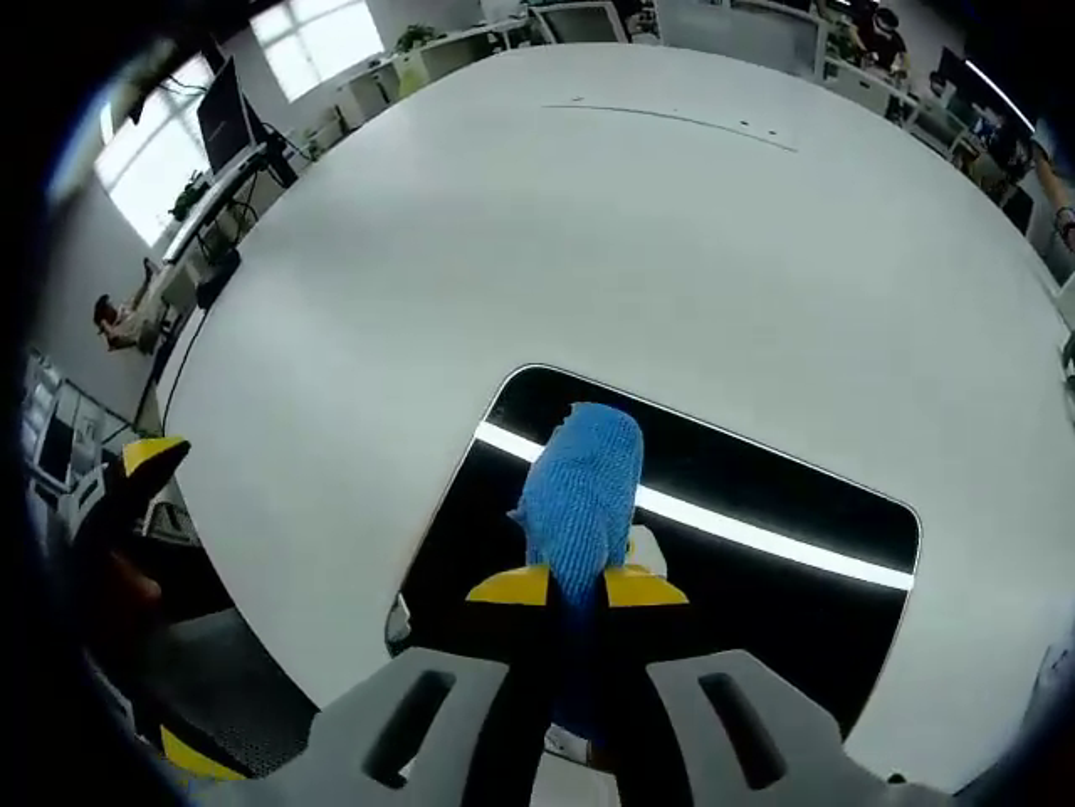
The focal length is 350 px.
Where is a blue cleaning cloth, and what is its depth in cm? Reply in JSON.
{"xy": [576, 505], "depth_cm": 10.0}
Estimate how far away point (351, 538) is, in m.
0.146
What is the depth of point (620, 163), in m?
0.228
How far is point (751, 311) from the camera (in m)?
0.161
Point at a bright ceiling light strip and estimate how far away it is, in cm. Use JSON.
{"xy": [665, 505], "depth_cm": 12.9}
